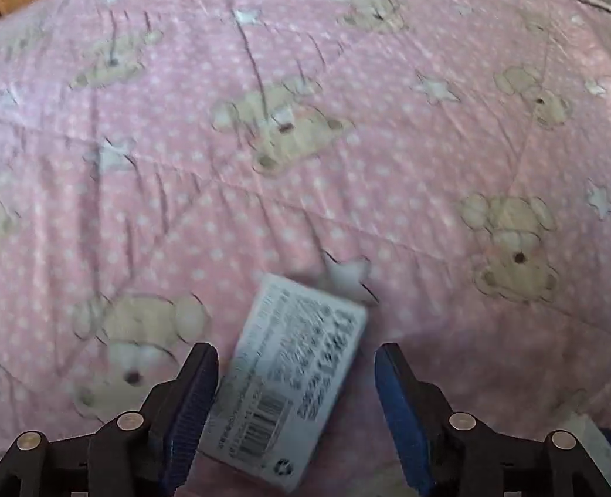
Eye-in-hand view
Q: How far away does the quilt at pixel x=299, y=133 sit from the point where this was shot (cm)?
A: 16.6
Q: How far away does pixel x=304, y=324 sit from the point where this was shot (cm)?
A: 13.2
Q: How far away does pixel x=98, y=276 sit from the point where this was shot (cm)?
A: 13.6
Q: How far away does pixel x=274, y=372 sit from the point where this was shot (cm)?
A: 12.5
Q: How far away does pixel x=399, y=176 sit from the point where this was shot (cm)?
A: 16.1
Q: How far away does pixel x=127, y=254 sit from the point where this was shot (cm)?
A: 14.0
